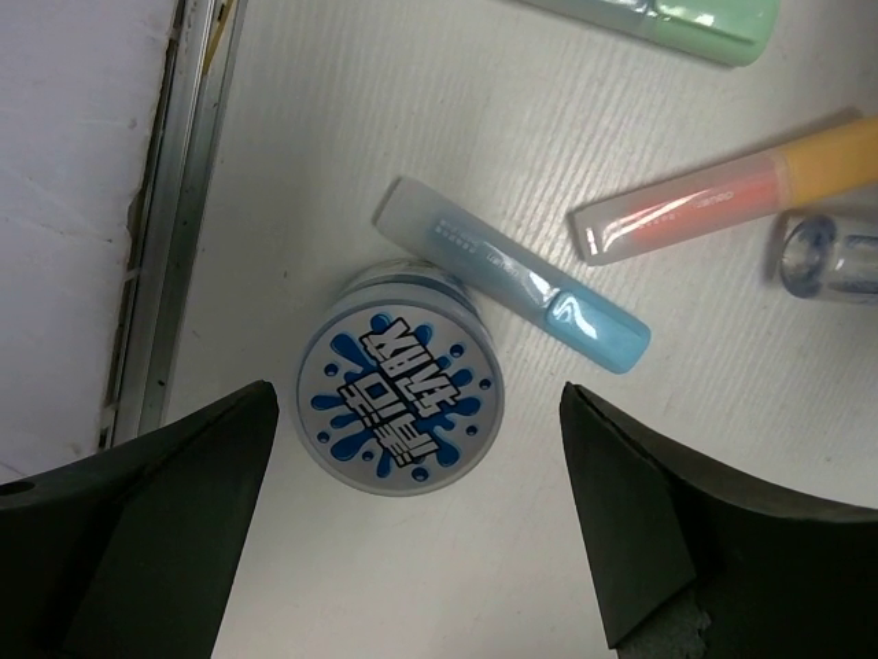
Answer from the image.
1. How far is the blue highlighter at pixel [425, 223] from where the fingertips are? Give it in inches.
3.1 in
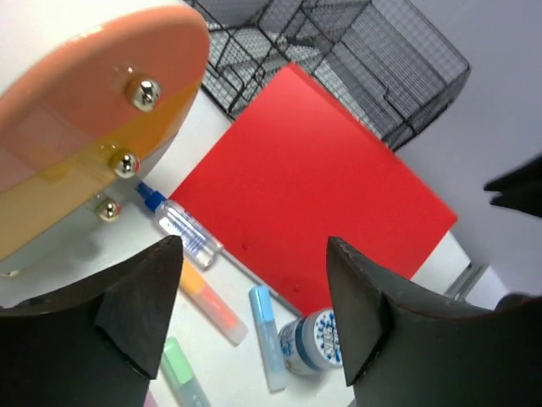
2. How far is the bottle at pixel [201, 248] from where the fingertips are? Give it in inches.
10.4 in
